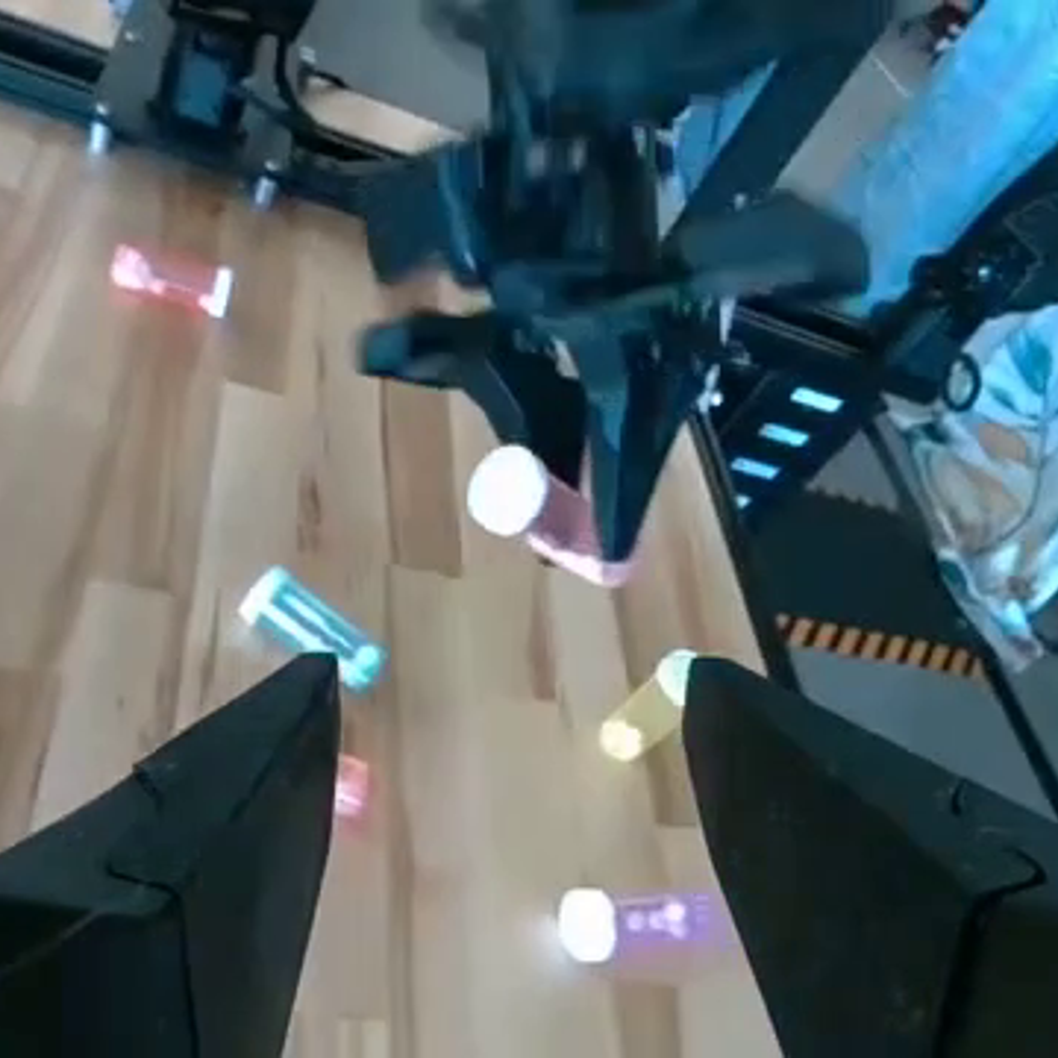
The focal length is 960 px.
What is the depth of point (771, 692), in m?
0.094
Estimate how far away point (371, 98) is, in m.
0.678
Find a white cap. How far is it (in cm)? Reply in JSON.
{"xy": [586, 912], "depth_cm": 38.5}
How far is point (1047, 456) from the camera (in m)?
2.178
